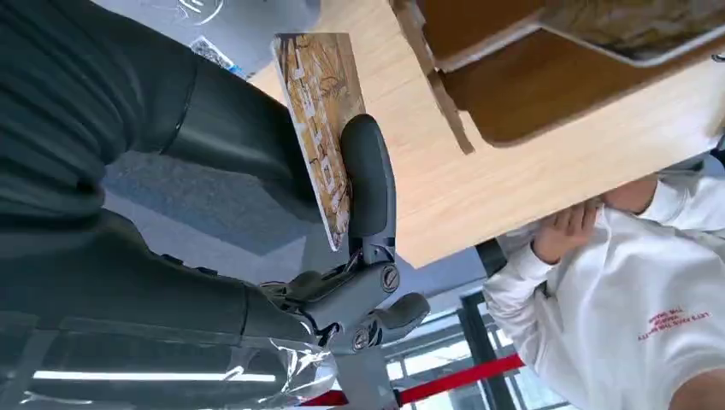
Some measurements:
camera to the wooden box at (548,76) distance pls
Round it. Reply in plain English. Approximately 5 inches.
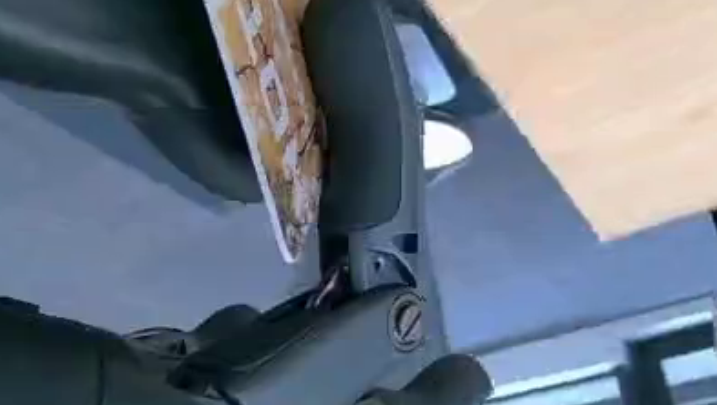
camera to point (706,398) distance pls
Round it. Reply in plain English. Approximately 132 inches.
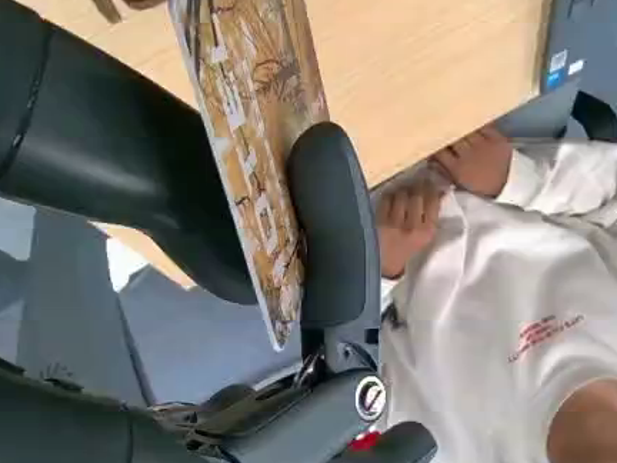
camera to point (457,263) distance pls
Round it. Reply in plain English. Approximately 38 inches.
